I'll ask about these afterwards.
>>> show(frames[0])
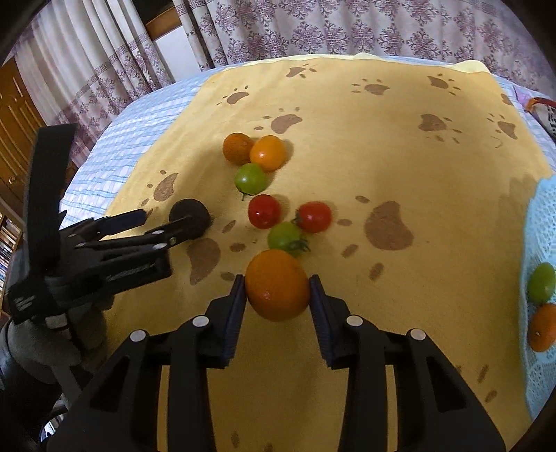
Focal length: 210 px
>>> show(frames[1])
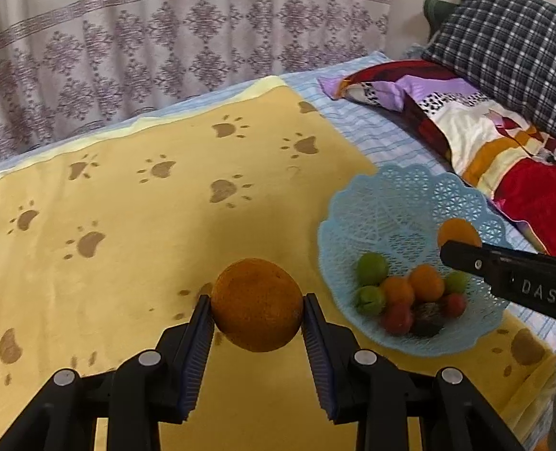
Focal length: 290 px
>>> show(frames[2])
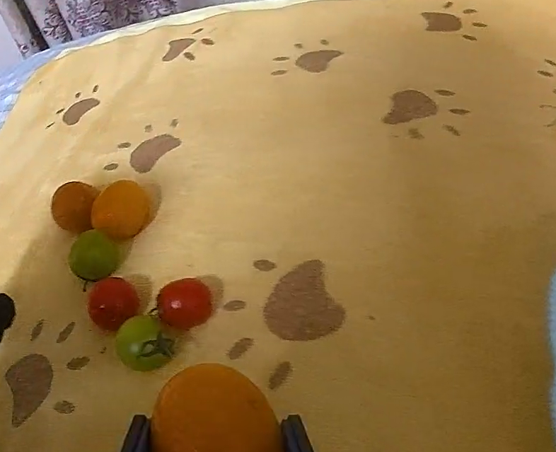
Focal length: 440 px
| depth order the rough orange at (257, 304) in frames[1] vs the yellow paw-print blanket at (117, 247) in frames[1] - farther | The yellow paw-print blanket |
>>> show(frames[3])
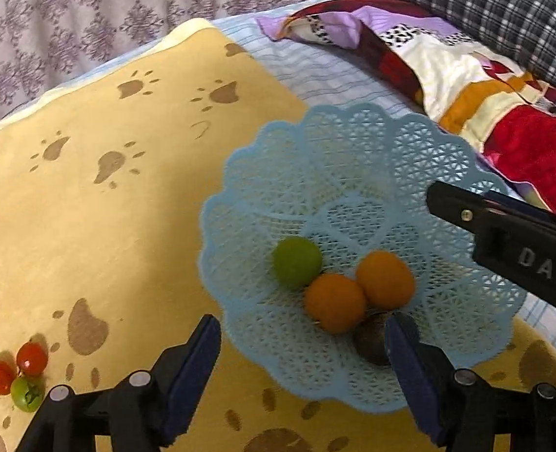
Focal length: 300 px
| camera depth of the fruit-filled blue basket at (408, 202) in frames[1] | 32.8 centimetres |
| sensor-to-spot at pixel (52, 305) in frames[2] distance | 23.5 centimetres |
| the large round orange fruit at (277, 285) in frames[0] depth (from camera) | 10.5 centimetres |
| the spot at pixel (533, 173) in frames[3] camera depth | 22.9 centimetres |
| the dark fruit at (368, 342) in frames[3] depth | 15.7 centimetres |
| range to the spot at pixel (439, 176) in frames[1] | 30.6 centimetres |
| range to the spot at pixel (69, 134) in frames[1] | 69.9 centimetres |
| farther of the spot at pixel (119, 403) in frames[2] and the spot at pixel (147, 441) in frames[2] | The spot at pixel (119, 403) in frames[2] |
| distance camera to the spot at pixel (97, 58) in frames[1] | 56.5 centimetres |
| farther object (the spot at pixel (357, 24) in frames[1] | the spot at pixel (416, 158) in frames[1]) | The spot at pixel (357, 24) in frames[1] |
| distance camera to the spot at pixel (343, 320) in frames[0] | 7.8 centimetres |
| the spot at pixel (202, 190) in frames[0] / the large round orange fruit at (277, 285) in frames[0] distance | 15.6 centimetres |
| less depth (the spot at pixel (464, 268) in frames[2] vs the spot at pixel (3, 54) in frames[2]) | The spot at pixel (464, 268) in frames[2] |
